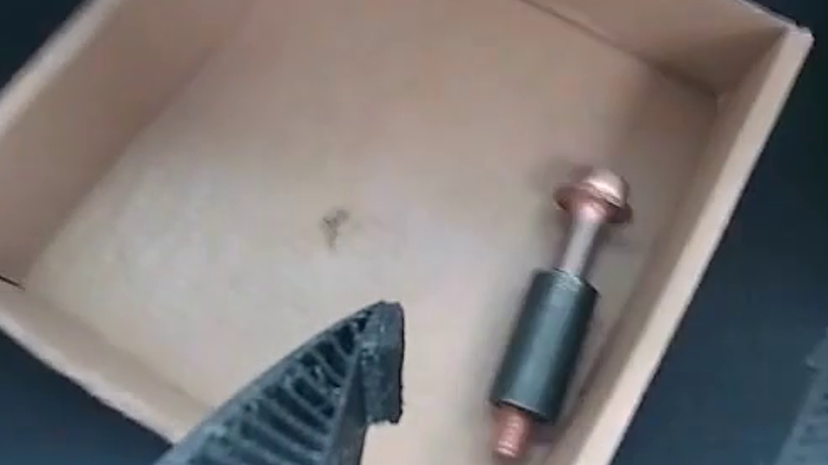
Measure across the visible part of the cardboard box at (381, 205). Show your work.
Real size ≈ 15.8 cm
Opposite edges: (51, 40), (667, 348)
Size in pixels = √((667 - 51)² + (348 - 40)²) = 689 px
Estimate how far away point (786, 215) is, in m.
0.212
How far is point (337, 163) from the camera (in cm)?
21.5
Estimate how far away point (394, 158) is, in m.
0.216
